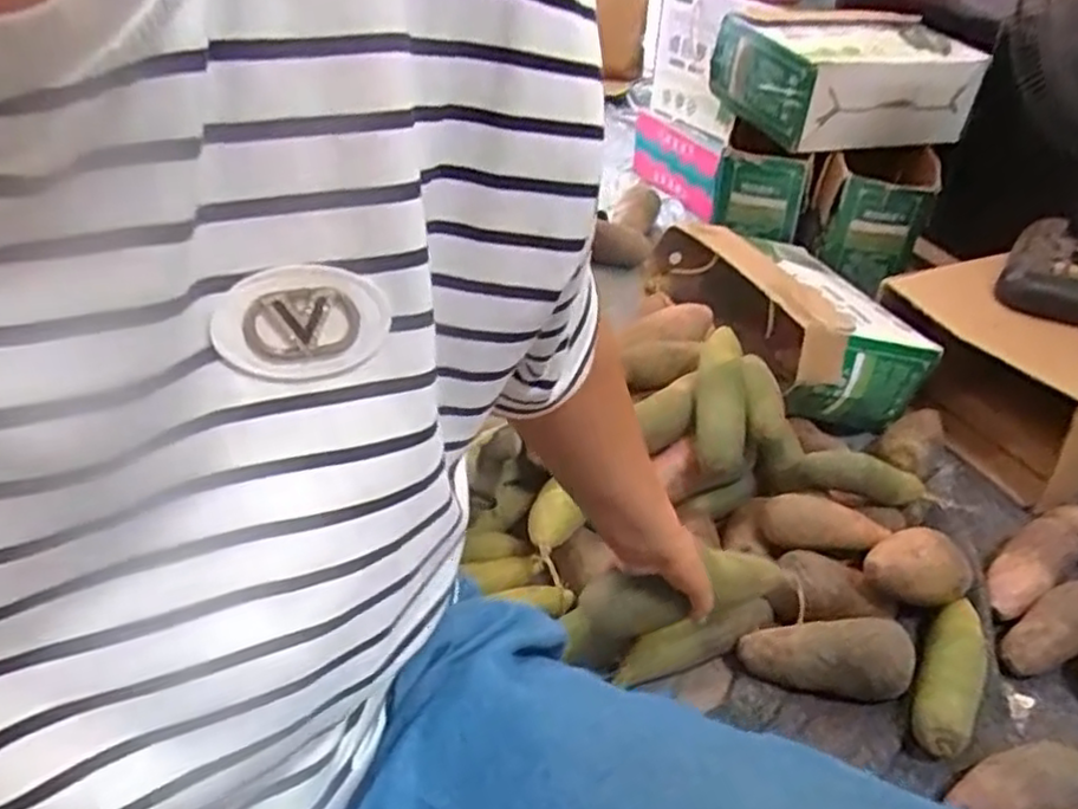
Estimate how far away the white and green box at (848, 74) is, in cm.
138.7
